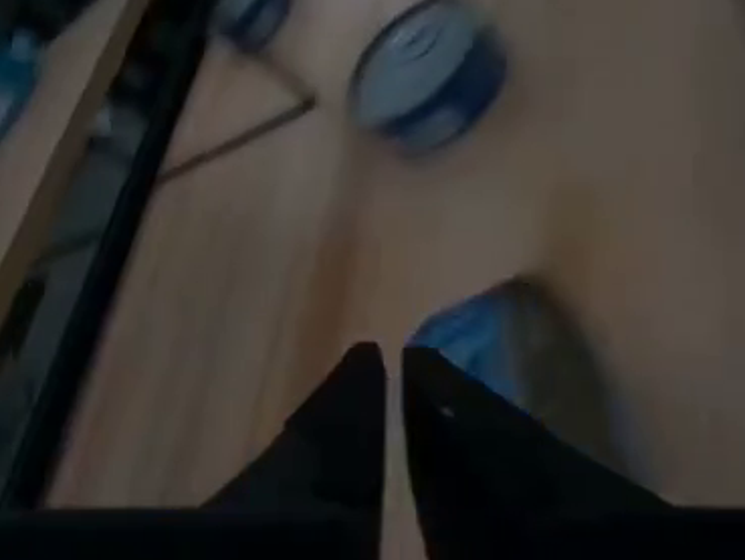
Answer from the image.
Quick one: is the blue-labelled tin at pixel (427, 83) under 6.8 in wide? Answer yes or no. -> Yes.
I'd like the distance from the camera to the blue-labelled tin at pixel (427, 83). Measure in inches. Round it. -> About 13 in.
